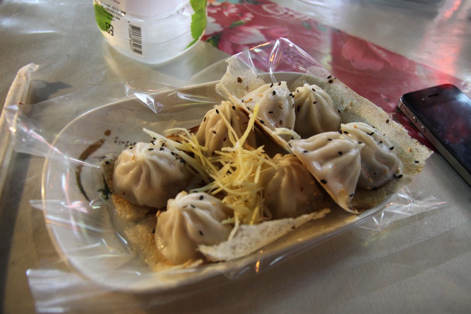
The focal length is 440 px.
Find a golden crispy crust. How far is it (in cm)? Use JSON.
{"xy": [380, 123], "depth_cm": 30.4}
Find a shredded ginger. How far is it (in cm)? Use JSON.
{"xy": [228, 171], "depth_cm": 27.7}
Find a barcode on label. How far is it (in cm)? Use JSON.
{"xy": [135, 39], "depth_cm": 36.3}
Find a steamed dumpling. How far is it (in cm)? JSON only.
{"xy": [331, 163], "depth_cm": 25.4}
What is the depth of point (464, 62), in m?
0.460
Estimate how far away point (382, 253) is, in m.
0.272
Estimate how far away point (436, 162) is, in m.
0.336
